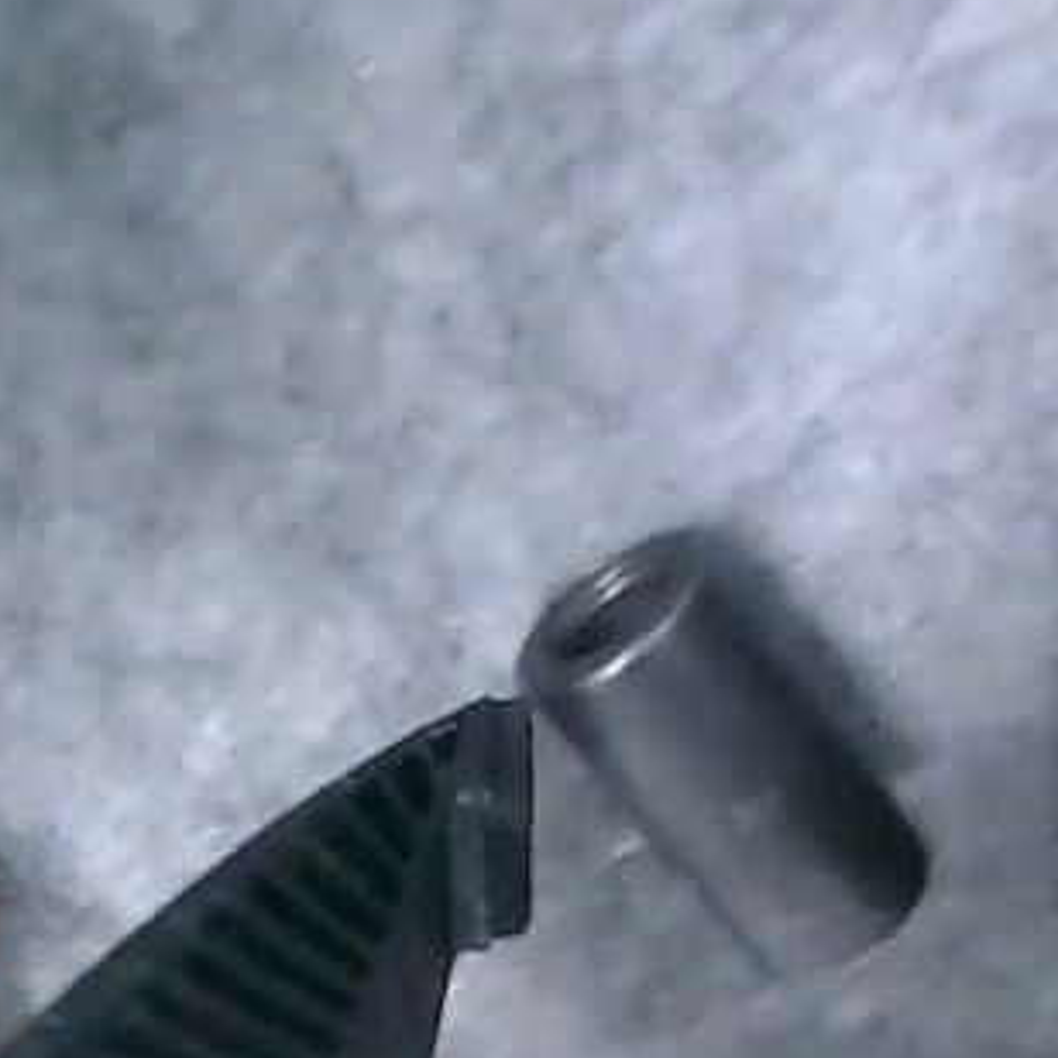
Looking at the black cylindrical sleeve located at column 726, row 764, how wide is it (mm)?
Probably around 16 millimetres.

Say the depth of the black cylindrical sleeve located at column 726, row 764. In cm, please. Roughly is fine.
Maybe 12 centimetres.

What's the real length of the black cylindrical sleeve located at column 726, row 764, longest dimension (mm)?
37 millimetres end to end.

